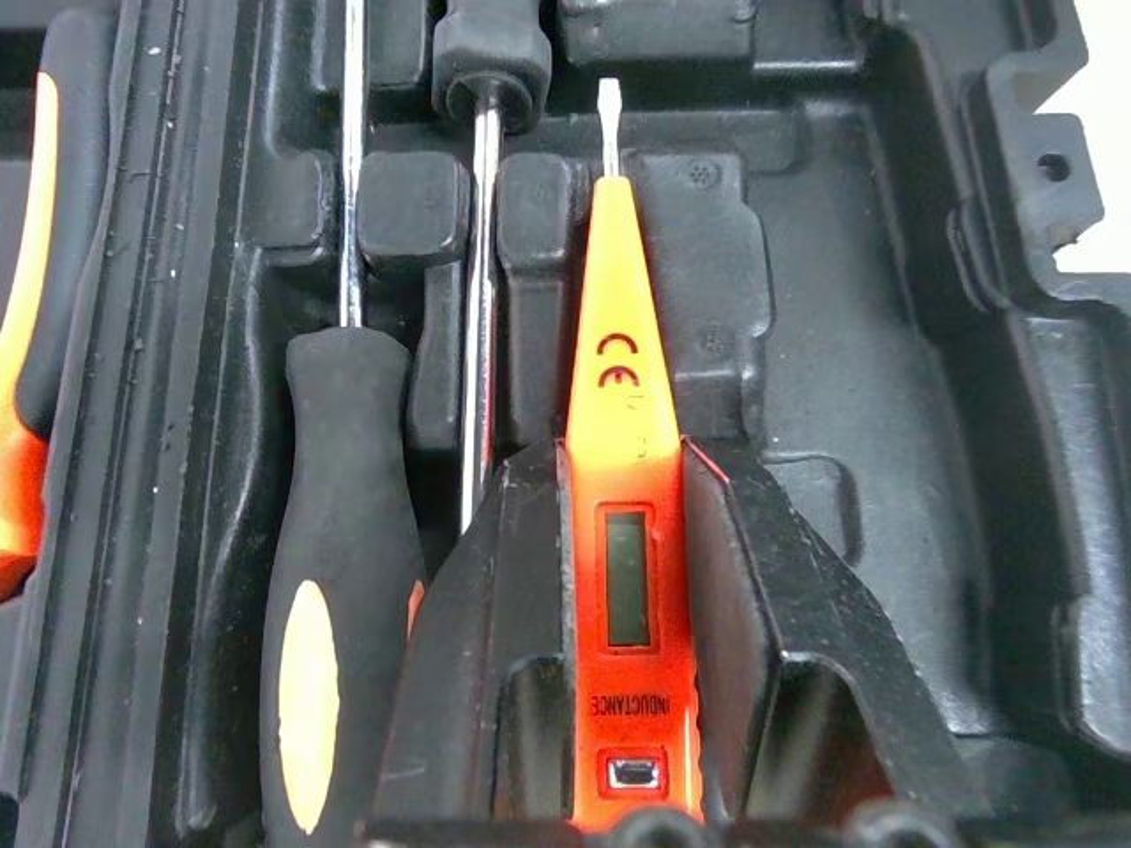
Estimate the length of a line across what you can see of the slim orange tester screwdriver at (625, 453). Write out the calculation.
True size ≈ 1.5 cm
Endpoints: (566, 455), (679, 453)
Size in pixels = √((679 − 566)² + (455 − 453)²) = 113 px
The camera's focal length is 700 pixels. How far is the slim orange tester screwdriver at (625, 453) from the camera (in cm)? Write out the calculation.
Distance = focal length × true size / size in pixels = 700 × 1.5 / 113 = 9.3 cm
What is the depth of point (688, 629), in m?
0.087
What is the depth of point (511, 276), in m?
0.114
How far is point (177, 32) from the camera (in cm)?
11.9
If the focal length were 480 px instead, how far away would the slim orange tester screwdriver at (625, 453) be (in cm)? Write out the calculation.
Distance = focal length × true size / size in pixels = 480 × 1.5 / 113 = 6.4 cm
